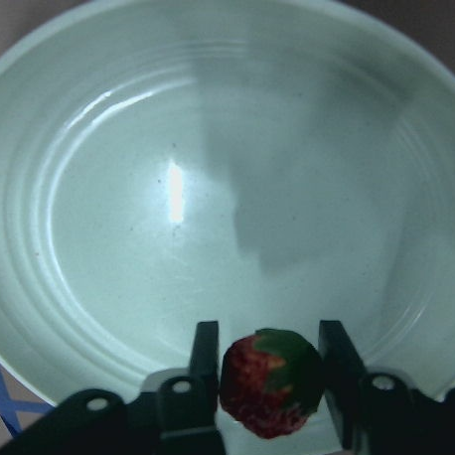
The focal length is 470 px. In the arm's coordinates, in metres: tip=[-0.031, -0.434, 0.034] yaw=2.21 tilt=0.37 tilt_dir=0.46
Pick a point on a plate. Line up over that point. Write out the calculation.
Plate: at (166, 166)
Where the gripper would land: (270, 349)
Error right in the image ≈ -0.037 m
Error up in the image ≈ 0.055 m
Image right, in the arm's axes = (cos(yaw), sin(yaw)) = (cos(2.21), sin(2.21)) = (-0.597, 0.803)
Image up, in the arm's axes = (-sin(yaw), cos(yaw)) = (-0.803, -0.597)
Move = error right × image right + error up × image up = -0.037 × (-0.597, 0.803) + 0.055 × (-0.803, -0.597) = (-0.022, -0.063) m
Goal = tip + move = (-0.031, -0.434) + (-0.022, -0.063) = (-0.053, -0.497) m
Distance to move = √((-0.022)² + (-0.063)²) = 0.067 m
Lined up already (within 0.02 m)? 0.067 ≥ 0.02, so no
